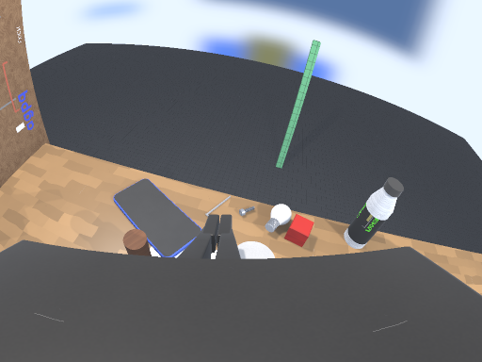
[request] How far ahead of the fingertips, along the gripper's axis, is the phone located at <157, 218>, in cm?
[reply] Estimated 21.0 centimetres.
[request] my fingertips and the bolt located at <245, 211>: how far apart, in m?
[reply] Something like 0.257 metres.
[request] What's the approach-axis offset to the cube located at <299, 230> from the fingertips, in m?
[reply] Around 0.198 metres forward.
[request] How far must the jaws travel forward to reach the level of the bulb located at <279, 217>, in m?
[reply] 0.222 metres more.
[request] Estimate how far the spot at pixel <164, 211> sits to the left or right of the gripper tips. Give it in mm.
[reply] 105 millimetres to the left or so.
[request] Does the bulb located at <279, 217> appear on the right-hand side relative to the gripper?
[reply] yes
